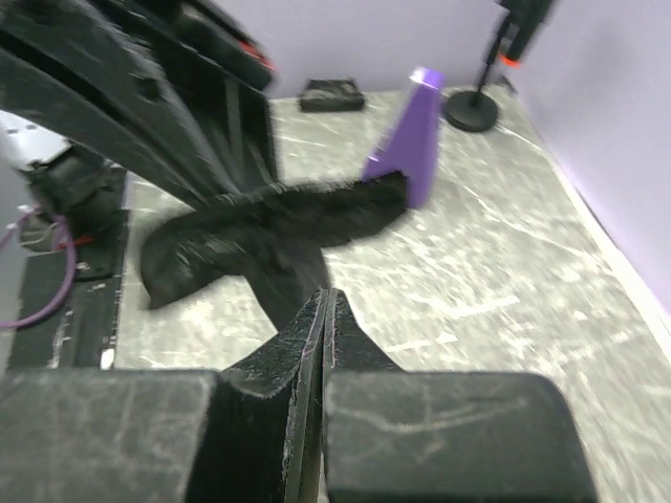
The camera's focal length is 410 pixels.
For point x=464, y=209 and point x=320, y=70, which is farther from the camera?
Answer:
point x=320, y=70
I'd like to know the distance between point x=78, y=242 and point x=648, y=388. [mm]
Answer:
785mm
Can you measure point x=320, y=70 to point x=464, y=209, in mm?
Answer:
386mm
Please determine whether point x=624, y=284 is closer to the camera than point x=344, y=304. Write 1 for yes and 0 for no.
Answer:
0
